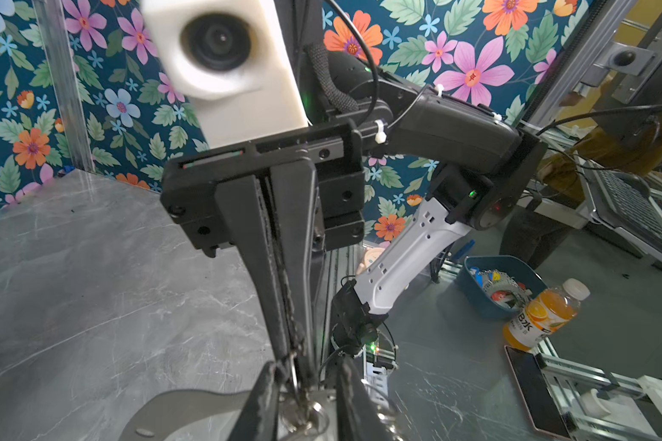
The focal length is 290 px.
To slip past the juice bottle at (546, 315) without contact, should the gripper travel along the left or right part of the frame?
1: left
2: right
1
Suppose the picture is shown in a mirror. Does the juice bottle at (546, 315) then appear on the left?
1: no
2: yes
2
